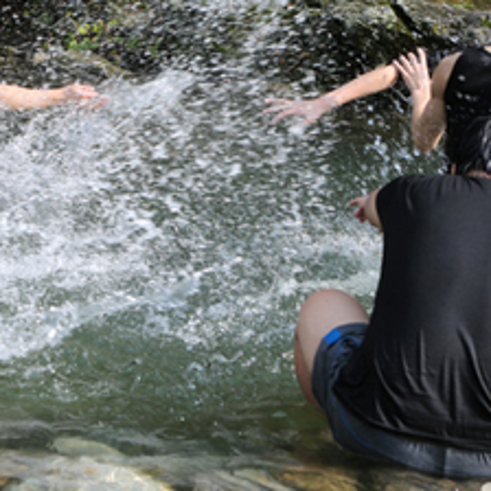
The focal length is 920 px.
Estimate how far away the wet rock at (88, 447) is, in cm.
358.4
